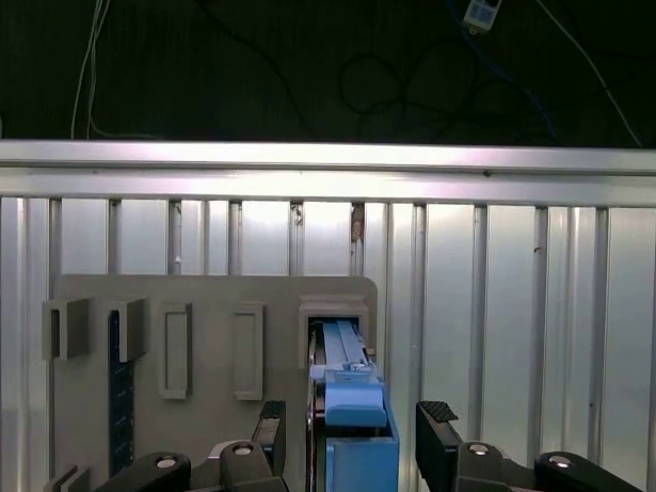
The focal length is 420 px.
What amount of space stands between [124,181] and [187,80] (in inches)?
36.83

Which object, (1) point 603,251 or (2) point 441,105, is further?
(2) point 441,105

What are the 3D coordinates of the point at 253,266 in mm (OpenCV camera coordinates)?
(-49, 13, 274)

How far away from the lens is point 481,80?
1.096 m

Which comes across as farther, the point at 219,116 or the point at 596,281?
the point at 219,116

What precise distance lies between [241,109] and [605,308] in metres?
0.993

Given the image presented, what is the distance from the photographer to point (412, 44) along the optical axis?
109.3 centimetres

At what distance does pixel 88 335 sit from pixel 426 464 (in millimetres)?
221

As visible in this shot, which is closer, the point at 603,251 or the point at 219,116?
the point at 603,251

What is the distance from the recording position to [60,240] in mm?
276

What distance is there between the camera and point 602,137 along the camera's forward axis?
3.618 feet

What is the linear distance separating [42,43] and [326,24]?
748 millimetres

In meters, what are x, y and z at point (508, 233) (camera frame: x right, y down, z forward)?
(0.118, -0.008, 0.277)

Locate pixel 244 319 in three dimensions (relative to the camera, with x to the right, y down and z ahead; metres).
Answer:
(-0.051, 0.046, 0.260)

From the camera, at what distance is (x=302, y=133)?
109.4 centimetres

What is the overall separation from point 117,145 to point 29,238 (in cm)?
8.5

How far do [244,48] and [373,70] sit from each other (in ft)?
1.108

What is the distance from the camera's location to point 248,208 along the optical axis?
10.84 inches

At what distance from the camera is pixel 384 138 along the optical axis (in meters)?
1.095

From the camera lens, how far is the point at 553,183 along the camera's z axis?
0.274m

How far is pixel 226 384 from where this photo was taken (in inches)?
10.43
